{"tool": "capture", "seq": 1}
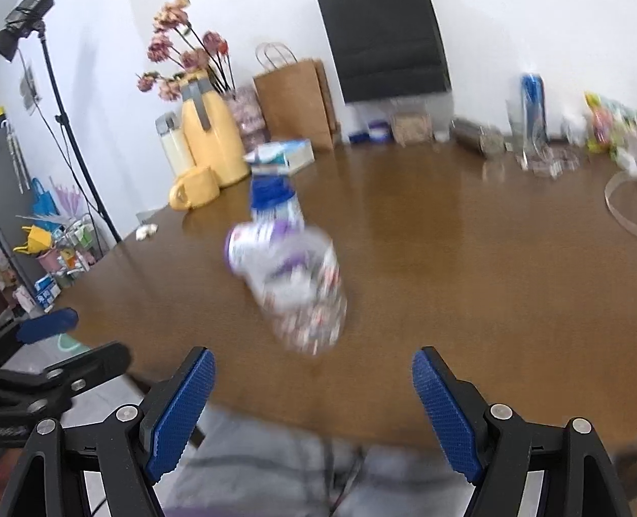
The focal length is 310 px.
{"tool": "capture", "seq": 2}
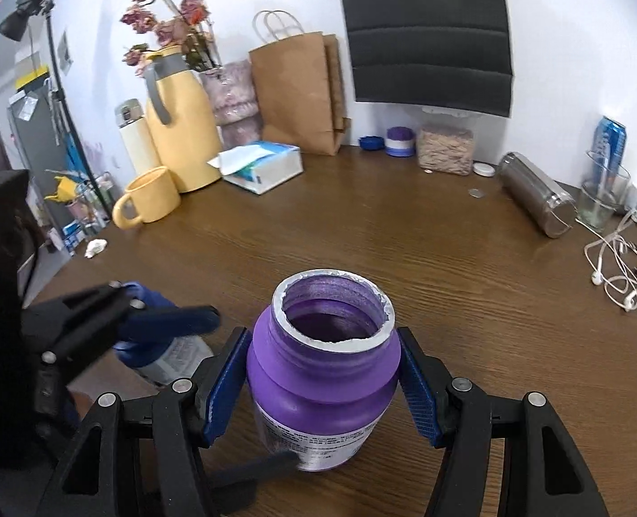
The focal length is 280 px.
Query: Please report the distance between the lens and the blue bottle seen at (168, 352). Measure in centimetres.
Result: 16.5
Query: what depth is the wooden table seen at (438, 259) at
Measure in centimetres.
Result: 27.3
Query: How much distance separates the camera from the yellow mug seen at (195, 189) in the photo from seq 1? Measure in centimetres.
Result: 66.3
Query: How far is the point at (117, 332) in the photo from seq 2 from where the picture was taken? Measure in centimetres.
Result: 11.0
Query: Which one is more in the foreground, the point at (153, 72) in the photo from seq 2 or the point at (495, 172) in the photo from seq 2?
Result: point at (153, 72) in the photo from seq 2
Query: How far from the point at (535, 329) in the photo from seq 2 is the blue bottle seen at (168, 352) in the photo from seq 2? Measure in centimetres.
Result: 30.2
